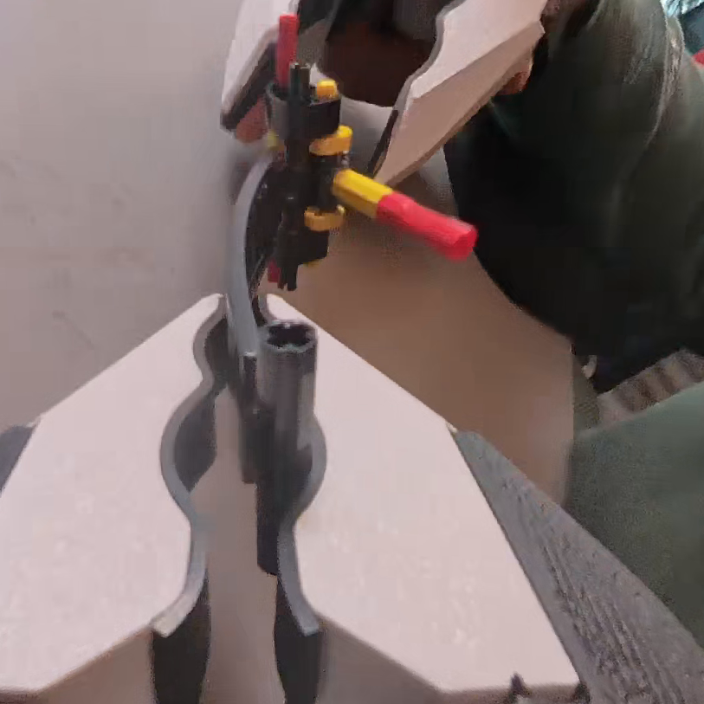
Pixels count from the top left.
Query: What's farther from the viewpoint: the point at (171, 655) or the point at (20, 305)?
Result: The point at (20, 305)
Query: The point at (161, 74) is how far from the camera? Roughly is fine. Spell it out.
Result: Twenty-three centimetres
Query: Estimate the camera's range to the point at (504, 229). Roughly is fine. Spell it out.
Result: Thirty-six centimetres
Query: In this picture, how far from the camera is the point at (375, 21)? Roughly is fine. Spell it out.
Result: Twenty-four centimetres
